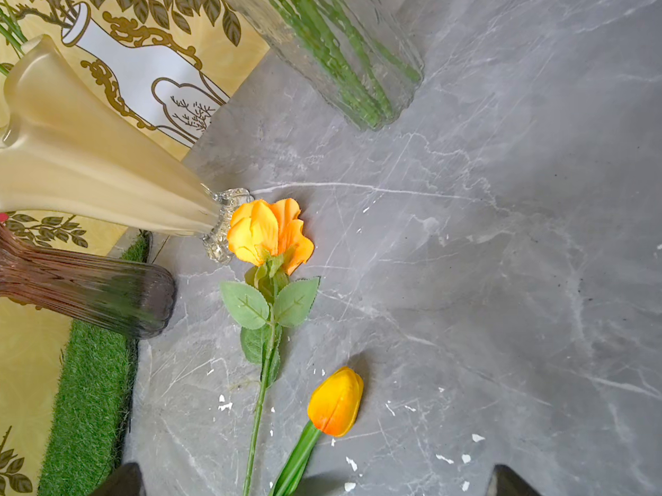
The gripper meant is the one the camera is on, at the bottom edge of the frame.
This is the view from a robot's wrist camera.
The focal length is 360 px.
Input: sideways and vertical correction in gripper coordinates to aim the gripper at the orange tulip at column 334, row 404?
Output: Shift 0.6 in to the right and 3.5 in down.
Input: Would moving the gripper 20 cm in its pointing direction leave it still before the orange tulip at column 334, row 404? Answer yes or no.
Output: no
